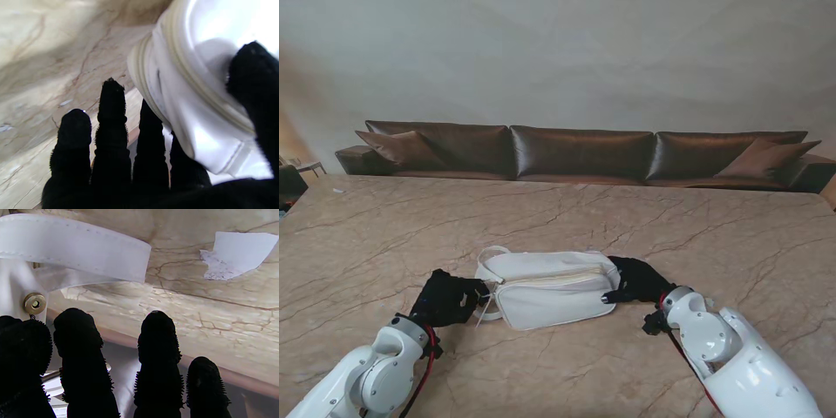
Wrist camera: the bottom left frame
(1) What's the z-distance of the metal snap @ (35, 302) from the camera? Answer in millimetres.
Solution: about 131 millimetres
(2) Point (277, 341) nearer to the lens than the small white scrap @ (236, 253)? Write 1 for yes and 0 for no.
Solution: 0
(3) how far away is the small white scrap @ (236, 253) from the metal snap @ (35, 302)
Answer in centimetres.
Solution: about 11.5 centimetres
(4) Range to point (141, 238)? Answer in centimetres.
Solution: about 13.0 centimetres
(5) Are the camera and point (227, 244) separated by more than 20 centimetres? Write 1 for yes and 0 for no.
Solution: 0
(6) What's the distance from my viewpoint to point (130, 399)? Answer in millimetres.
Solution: about 509 millimetres
